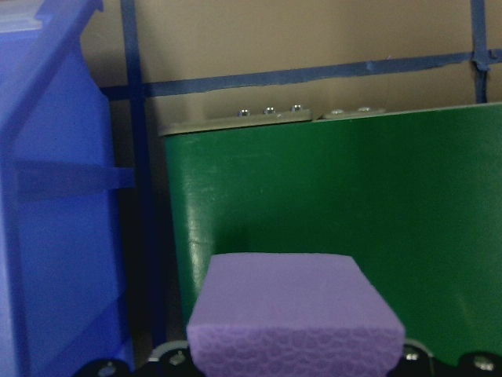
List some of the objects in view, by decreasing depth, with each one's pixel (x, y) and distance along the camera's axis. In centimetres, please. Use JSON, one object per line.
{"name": "green board", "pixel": [415, 198], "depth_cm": 18.9}
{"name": "blue plastic bin", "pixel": [63, 308], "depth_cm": 16.4}

